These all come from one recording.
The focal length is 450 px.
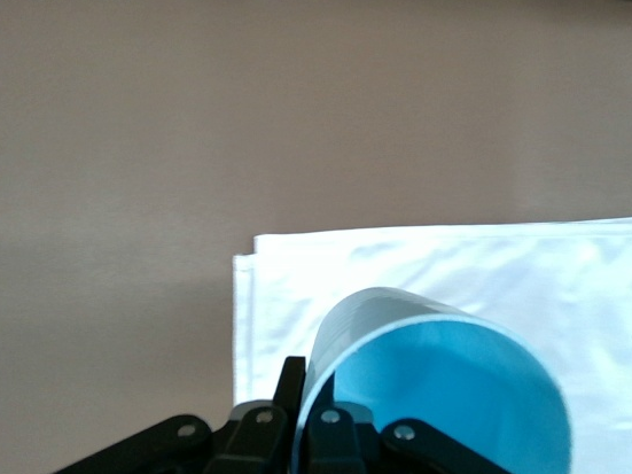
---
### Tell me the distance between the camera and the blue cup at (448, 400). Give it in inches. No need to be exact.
7in

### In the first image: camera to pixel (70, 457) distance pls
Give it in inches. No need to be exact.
14in

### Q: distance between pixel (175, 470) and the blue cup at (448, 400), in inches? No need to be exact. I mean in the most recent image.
5in

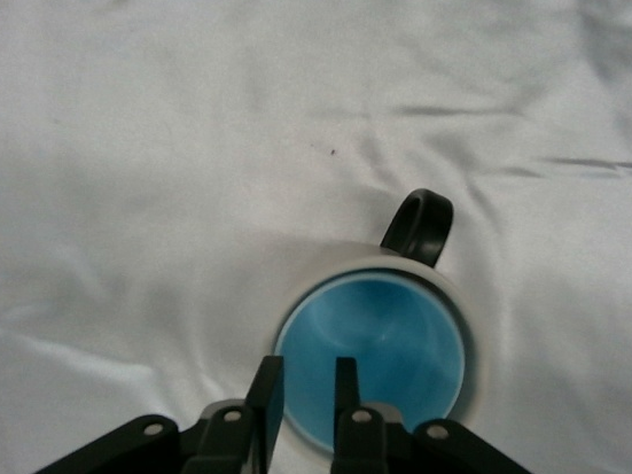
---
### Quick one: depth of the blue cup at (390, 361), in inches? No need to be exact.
9in

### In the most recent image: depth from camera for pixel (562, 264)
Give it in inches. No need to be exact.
10in

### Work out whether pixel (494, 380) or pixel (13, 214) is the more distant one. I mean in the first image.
pixel (13, 214)

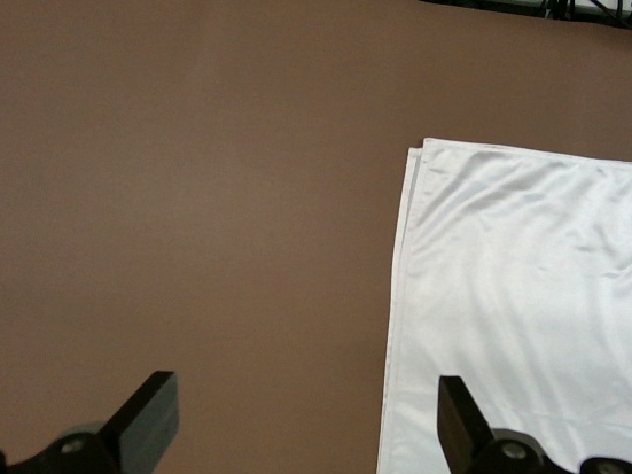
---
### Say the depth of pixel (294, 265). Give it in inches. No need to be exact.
24in

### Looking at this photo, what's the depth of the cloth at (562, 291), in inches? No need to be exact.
23in

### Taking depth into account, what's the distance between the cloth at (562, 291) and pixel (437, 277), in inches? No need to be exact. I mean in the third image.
7in

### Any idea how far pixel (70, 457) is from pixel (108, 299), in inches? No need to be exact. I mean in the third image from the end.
5in

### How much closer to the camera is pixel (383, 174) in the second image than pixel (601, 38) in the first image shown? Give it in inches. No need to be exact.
3in

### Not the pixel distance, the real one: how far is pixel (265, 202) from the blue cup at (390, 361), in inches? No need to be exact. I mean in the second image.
4in

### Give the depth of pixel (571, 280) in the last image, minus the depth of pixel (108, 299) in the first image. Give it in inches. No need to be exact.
9in

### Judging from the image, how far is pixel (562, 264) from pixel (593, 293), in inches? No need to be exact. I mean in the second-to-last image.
1in

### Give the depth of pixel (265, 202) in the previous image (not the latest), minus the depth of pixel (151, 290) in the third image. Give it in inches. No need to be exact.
-14in

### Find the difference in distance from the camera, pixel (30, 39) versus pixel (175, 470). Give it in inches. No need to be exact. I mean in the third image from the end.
10in

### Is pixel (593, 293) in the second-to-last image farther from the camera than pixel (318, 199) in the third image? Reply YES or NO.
NO

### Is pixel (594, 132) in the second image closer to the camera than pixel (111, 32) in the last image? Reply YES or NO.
YES

